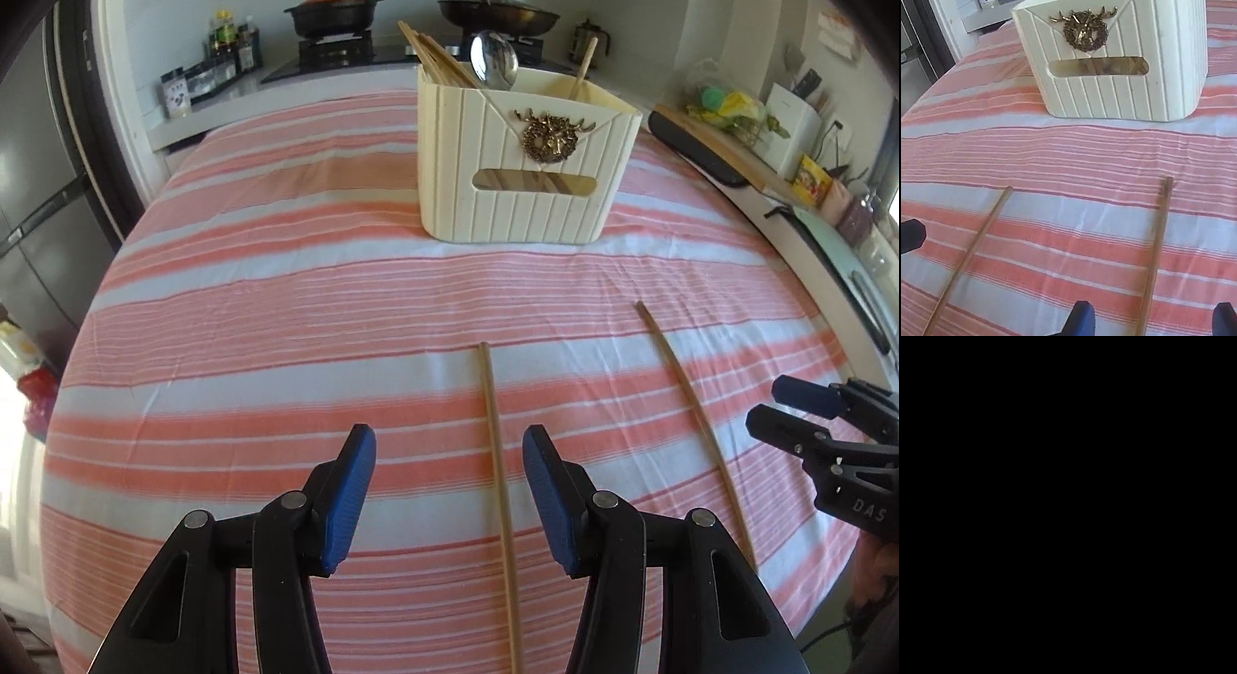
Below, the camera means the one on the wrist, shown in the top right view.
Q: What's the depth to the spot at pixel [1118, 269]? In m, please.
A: 0.178 m
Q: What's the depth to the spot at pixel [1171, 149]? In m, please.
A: 0.235 m
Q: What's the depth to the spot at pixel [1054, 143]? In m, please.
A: 0.283 m
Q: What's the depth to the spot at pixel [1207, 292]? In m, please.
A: 0.148 m
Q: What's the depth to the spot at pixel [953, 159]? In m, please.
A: 0.333 m
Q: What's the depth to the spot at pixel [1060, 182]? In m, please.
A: 0.247 m
